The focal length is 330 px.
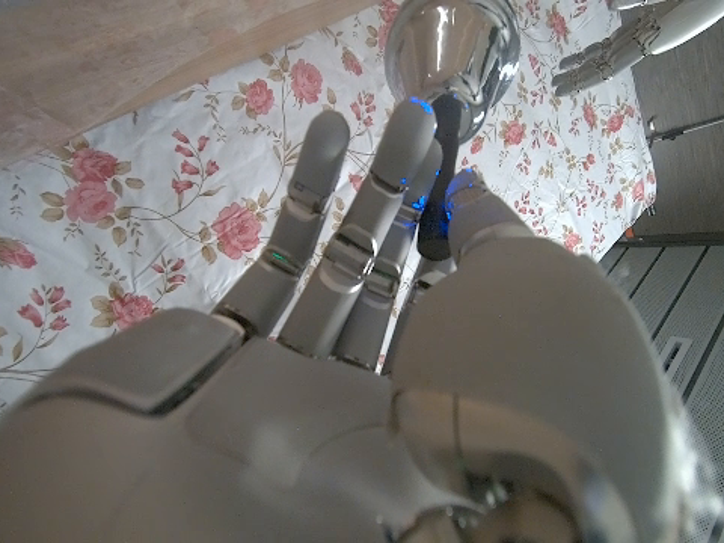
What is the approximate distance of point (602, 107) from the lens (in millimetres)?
1000

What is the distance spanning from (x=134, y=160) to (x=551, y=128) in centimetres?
97.3

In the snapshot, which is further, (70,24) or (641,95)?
(641,95)

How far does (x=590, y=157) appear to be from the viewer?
99.2 cm

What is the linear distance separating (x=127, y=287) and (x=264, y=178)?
0.272 metres

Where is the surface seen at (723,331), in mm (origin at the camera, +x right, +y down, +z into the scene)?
(1574, 240, 1372)

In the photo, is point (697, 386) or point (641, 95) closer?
point (697, 386)

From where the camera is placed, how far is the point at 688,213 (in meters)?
1.833

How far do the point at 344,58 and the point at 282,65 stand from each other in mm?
123

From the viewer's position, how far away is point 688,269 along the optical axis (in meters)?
1.723

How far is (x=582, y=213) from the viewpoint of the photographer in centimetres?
99.5

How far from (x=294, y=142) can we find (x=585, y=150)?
34.46 inches

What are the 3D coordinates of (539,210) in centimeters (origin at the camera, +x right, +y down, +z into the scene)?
(49.5, -15.6, 91.5)

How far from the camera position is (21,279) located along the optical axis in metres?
0.479

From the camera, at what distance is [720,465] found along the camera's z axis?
102.8 centimetres

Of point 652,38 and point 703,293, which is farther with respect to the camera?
point 703,293

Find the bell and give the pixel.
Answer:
(451, 50)

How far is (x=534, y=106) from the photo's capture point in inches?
34.82
